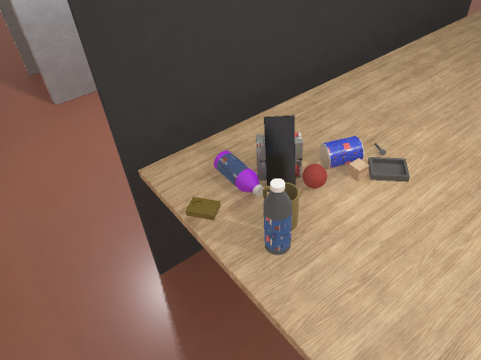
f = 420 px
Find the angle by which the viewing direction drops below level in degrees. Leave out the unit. 43
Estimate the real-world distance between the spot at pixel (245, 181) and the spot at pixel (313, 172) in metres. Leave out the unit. 0.178
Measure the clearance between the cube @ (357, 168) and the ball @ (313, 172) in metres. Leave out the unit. 0.074
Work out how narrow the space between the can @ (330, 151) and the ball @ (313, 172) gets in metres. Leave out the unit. 0.030
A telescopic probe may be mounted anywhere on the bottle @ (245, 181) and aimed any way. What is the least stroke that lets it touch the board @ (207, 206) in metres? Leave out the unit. 0.062
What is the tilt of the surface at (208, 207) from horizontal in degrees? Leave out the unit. 0
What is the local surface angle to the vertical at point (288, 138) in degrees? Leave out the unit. 20
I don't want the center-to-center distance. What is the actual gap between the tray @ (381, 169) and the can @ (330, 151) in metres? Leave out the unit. 0.020
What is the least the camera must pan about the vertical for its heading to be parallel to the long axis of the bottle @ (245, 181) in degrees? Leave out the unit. 34
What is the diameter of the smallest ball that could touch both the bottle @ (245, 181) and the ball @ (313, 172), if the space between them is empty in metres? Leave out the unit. 0.109
